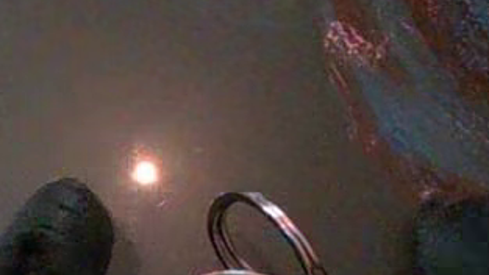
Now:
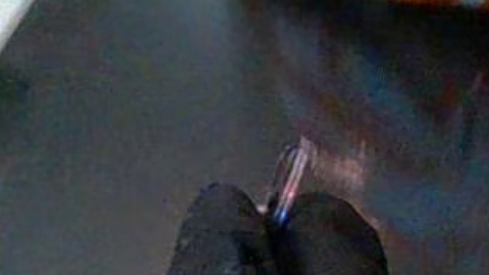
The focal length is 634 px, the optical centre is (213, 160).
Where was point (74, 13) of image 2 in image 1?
out of view
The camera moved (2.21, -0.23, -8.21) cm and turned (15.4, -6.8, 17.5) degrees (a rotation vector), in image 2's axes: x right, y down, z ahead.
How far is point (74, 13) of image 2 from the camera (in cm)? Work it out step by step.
In image 1: out of view, so can't triangulate
Depth by eye ≈ 33.3 cm
